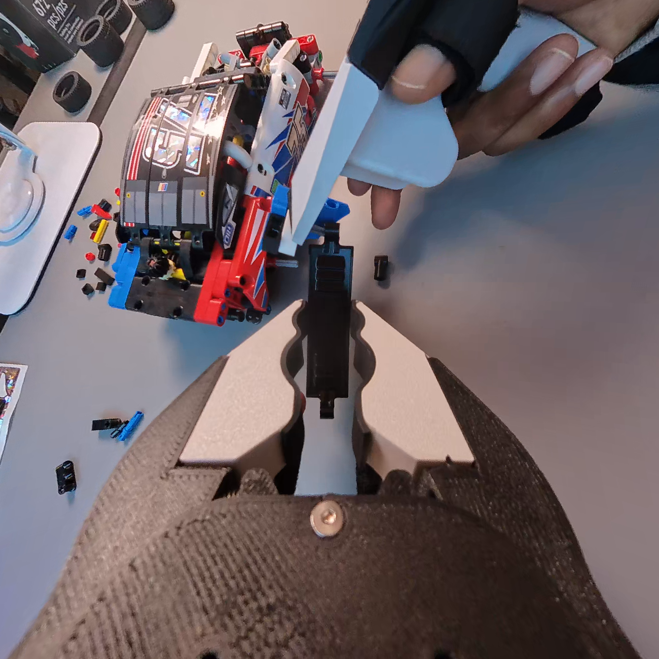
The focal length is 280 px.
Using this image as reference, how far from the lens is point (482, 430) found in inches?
2.79

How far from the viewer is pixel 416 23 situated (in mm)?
88

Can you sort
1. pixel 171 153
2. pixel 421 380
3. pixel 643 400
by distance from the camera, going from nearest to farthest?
pixel 421 380 → pixel 643 400 → pixel 171 153

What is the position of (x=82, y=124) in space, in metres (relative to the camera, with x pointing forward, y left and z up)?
(0.312, 0.279, 0.231)

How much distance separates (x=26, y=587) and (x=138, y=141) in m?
0.336

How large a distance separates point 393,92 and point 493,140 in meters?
0.073

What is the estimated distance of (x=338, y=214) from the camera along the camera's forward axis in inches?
5.63

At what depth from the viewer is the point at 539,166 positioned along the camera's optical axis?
6.48 inches

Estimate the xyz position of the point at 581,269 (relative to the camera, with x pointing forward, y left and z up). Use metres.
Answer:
(0.148, -0.135, 0.032)

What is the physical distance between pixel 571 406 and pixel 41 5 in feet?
2.083

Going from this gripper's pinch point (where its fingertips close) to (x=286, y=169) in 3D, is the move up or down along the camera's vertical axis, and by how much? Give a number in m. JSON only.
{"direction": "up", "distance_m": 0.091}

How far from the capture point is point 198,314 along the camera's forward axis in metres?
0.157

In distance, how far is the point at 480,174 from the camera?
0.174 m

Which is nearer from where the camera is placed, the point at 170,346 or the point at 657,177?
the point at 657,177

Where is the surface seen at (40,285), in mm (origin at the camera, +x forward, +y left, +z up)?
(282, 295, 45)

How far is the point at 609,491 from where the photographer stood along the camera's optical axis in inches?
5.00

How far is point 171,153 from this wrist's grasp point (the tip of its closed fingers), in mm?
125

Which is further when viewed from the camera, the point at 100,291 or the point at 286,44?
the point at 100,291

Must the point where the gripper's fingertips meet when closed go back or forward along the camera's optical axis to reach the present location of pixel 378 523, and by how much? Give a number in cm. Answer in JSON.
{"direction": "back", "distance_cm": 10.3}

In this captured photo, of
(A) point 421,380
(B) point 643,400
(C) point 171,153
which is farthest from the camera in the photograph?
(C) point 171,153

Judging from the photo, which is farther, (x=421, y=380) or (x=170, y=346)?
(x=170, y=346)

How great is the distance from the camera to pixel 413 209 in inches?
7.19

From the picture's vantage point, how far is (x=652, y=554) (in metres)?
0.119

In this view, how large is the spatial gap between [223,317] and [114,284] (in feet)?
0.546

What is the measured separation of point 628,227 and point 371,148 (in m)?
0.146

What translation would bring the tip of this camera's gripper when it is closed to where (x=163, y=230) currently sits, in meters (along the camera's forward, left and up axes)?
(0.011, 0.098, 0.044)

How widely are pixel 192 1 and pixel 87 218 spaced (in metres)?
0.264
